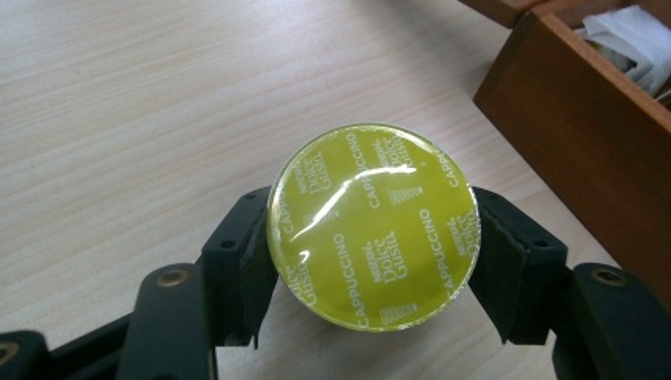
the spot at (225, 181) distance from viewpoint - 14.4 cm.
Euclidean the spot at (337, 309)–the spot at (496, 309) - 3.7 cm.
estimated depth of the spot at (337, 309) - 7.5 cm.
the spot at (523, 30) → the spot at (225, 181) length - 13.2 cm.
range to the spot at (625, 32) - 13.1 cm.
